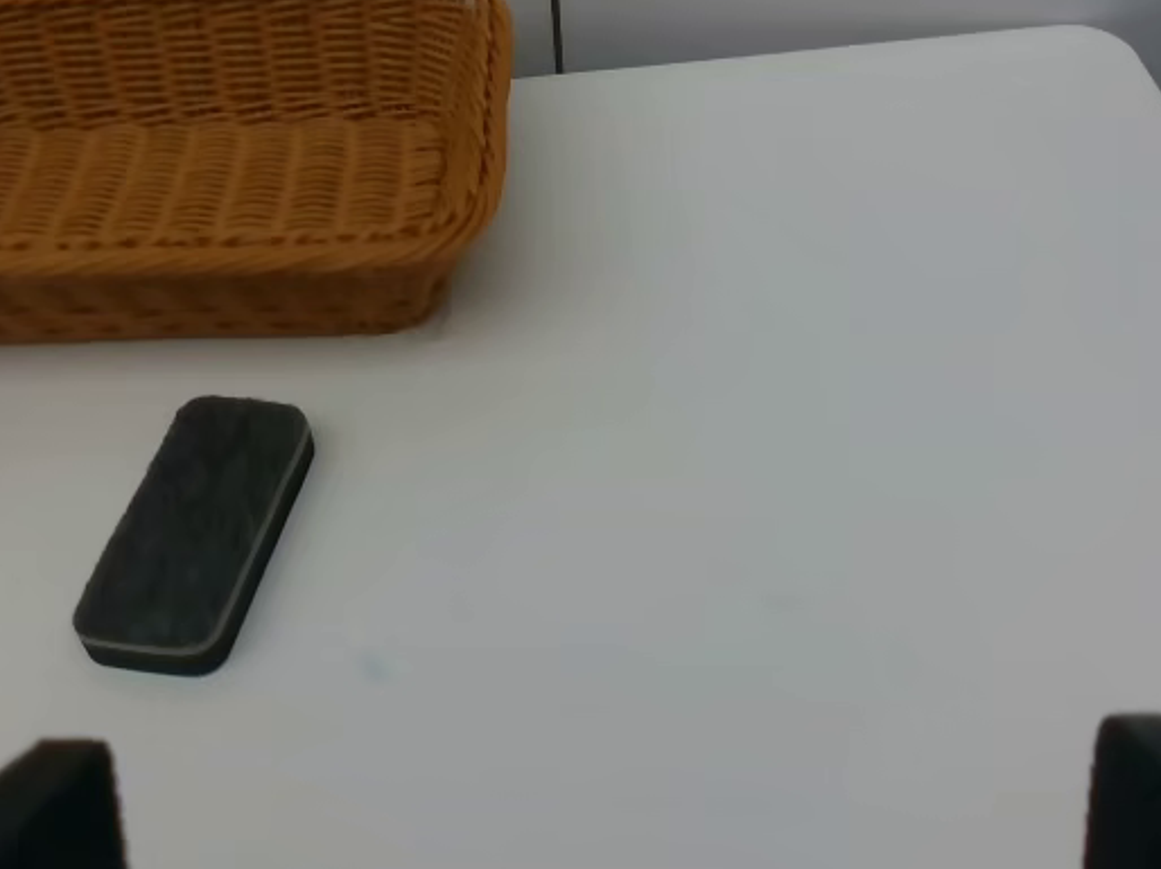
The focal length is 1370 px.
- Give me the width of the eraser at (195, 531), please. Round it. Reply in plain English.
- The eraser at (195, 531) is roughly 2 inches across.
